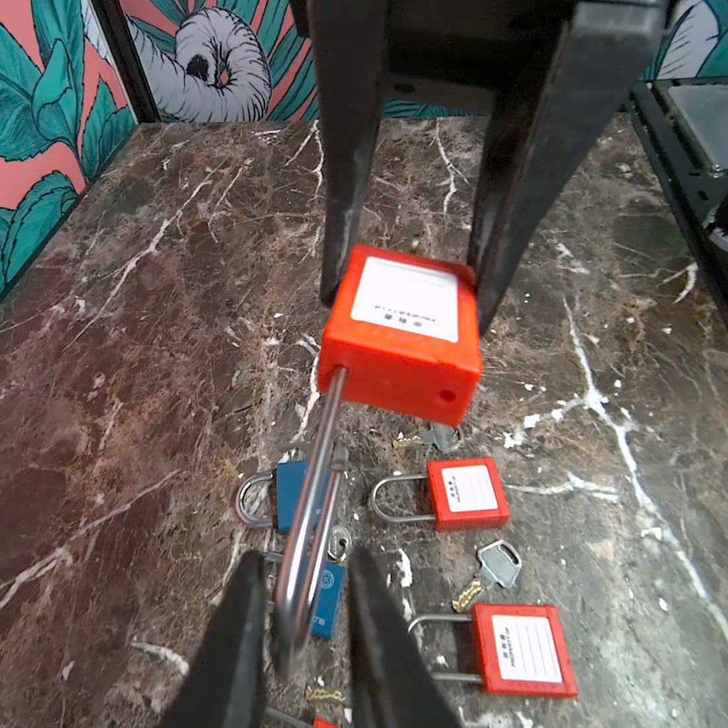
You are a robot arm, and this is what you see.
A ruler laid along the padlock @ (465, 483) would read about 3.6 in.
The distance of the padlock @ (465, 483) from the key @ (500, 558) is about 1.8 in.
The camera sees the padlock @ (465, 483) at a depth of 11.8 in.
